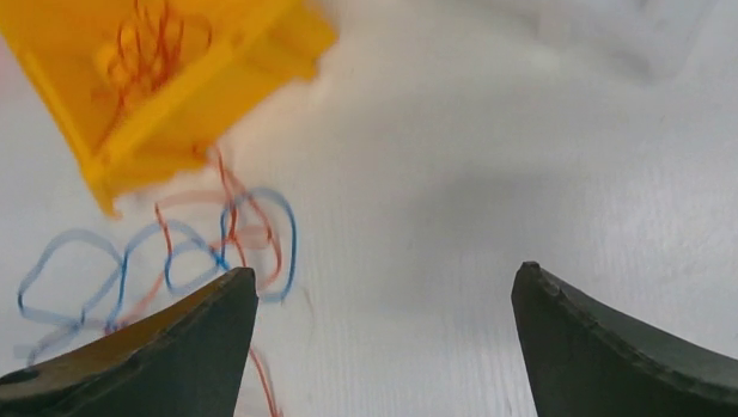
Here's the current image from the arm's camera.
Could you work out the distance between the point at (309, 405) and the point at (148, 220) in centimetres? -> Approximately 15.8 centimetres
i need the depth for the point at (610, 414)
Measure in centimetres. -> Approximately 8.4 centimetres
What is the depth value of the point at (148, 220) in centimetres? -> Approximately 34.2 centimetres
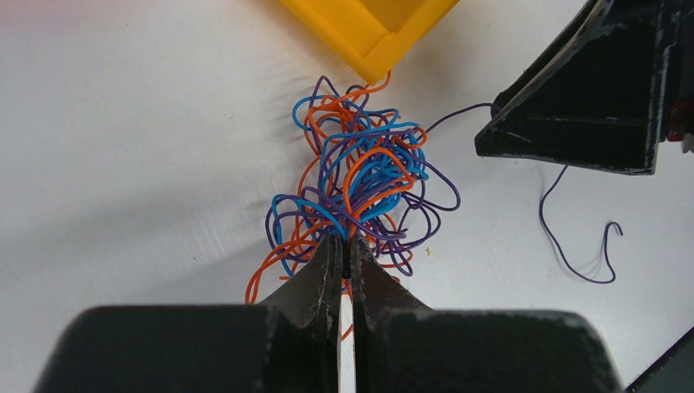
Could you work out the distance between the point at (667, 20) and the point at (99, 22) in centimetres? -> Approximately 26.2 centimetres
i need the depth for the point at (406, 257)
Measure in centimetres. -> Approximately 23.8 centimetres
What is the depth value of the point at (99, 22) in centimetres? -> Approximately 19.5 centimetres
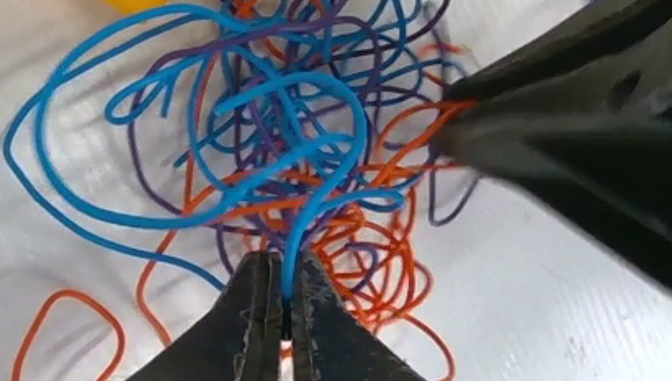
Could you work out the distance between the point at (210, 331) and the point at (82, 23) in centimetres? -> Approximately 11.9 centimetres
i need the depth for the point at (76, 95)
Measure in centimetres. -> Approximately 18.4 centimetres
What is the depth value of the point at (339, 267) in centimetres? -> Approximately 22.2 centimetres
